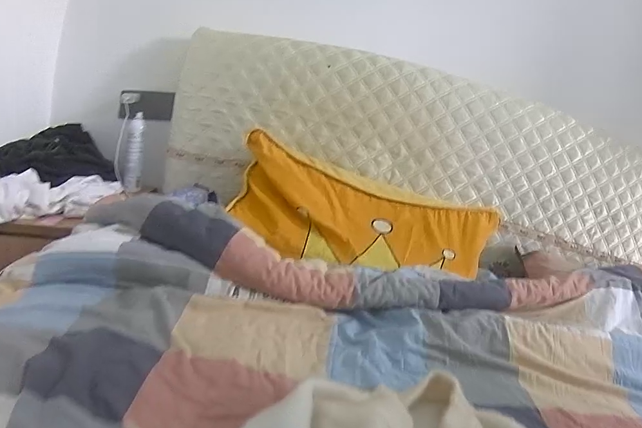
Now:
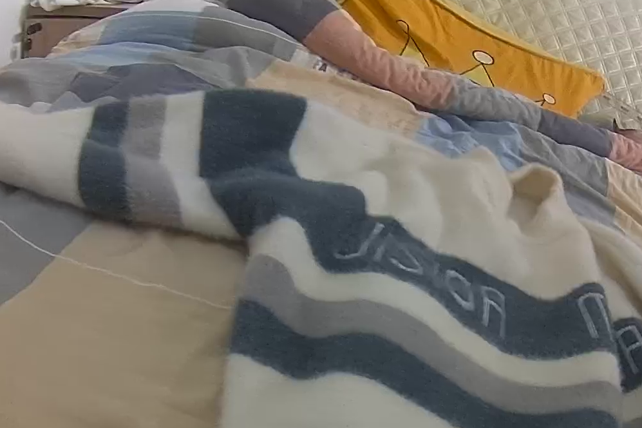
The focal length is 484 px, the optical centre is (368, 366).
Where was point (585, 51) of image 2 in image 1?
[478, 186]
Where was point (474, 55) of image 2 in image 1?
[373, 226]
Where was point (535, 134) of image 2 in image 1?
[436, 316]
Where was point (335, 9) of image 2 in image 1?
[236, 230]
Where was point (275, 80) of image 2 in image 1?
[195, 318]
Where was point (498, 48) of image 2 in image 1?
[394, 211]
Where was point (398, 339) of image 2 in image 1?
out of view
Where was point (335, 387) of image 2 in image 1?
out of view
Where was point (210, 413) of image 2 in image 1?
out of view
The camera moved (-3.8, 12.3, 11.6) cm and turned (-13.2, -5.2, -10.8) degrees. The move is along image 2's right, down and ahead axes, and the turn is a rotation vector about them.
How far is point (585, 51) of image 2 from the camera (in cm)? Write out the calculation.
In image 1: (478, 186)
Lens distortion: too large to triangulate
Depth by eye: about 93.2 cm
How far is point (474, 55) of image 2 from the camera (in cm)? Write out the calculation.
In image 1: (373, 226)
Lens distortion: too large to triangulate
Depth by eye: about 86.5 cm
